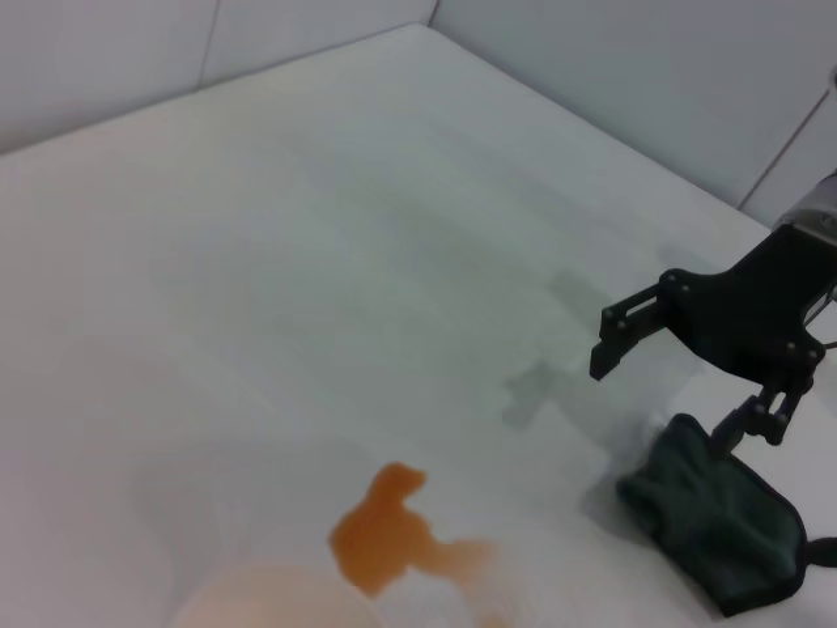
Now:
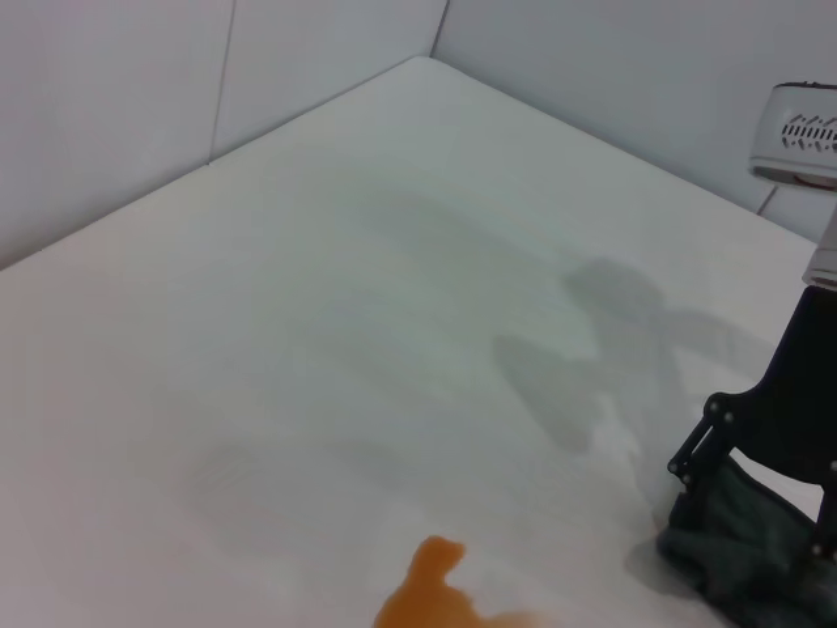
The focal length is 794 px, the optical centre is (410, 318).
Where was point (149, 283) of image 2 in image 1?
[127, 196]
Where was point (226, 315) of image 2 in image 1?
[203, 236]
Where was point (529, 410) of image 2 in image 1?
[499, 358]
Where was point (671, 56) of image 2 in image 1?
[665, 43]
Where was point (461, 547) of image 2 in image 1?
[421, 475]
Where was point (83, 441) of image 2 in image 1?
[46, 334]
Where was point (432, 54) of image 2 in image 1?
[430, 23]
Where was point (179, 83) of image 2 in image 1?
out of view
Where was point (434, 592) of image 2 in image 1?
[392, 512]
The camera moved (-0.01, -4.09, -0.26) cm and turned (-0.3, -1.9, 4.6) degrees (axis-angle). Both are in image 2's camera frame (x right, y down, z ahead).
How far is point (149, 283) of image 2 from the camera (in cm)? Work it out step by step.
Match in image 1: (127, 196)
Lens distortion: small
Without the rotation = (127, 196) rotated by (0.3, 1.9, -4.6) degrees = (147, 215)
Shift in y = 215 - 283 = -68 px
Pixels from centre = 215 - 318 = -103 px
Depth = (focal length * move down - pixels from centre * move ahead) / shift = (794 * (-4.09) - (-103) * (-0.26)) / (-68) = (-3247.46 - 26.78) / (-68) = -3274.24 / (-68) = 48.2 cm
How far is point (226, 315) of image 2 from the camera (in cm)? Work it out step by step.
Match in image 1: (203, 236)
Lens distortion: small
Without the rotation = (203, 236) rotated by (0.3, 1.9, -4.6) degrees = (225, 248)
Shift in y = 248 - 315 = -67 px
Pixels from centre = 248 - 318 = -70 px
Depth = (focal length * move down - pixels from centre * move ahead) / shift = (794 * (-4.09) - (-70) * (-0.26)) / (-67) = (-3247.46 - 18.2) / (-67) = -3265.66 / (-67) = 48.7 cm
